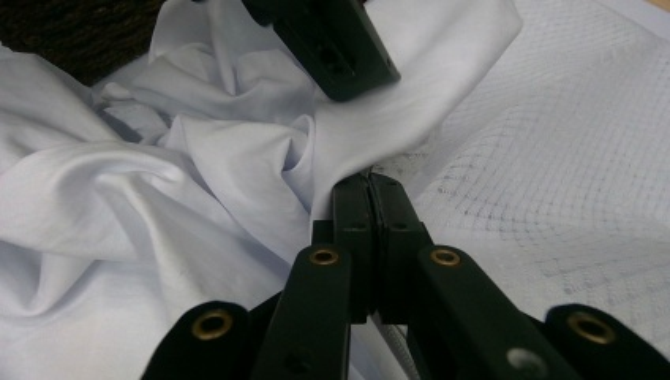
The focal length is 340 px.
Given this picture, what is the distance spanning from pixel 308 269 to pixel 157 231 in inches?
3.81

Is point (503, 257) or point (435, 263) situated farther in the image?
point (503, 257)

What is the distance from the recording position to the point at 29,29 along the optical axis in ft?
0.641

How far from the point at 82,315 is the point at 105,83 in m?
0.161

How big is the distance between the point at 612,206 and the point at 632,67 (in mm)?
112

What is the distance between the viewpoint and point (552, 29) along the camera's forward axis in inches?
10.19

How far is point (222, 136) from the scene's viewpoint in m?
0.137

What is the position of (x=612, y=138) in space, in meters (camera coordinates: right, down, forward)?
(0.185, -0.034, 0.226)

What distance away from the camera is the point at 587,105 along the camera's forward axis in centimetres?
23.6

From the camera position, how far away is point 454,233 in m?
0.194

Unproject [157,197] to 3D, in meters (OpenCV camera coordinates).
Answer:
(-0.074, 0.003, 0.143)

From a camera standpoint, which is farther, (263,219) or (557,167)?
(557,167)

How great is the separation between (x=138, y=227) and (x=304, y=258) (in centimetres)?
10.9

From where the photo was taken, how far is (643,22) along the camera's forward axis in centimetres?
26.4

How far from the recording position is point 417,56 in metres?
0.115

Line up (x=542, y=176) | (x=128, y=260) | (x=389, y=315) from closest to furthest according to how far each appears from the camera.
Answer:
(x=389, y=315) → (x=128, y=260) → (x=542, y=176)

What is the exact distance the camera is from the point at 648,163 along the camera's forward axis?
0.218 m

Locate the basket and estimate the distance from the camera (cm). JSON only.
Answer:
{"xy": [79, 32], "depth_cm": 21.2}
